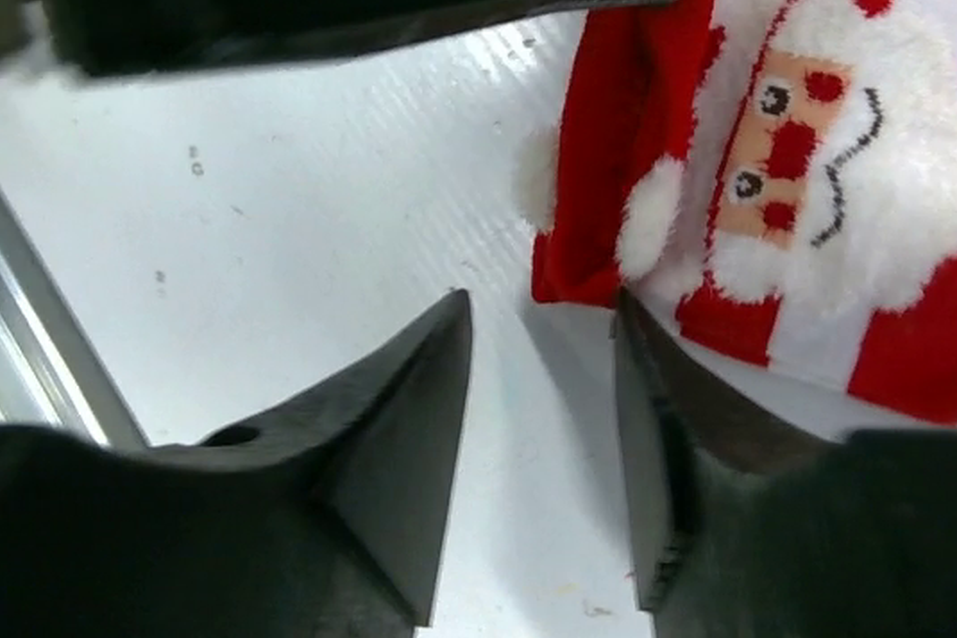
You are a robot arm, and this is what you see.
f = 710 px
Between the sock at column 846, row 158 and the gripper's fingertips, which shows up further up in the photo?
The sock at column 846, row 158 is further up in the photo.
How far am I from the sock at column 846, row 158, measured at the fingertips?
6.8 centimetres in a straight line.
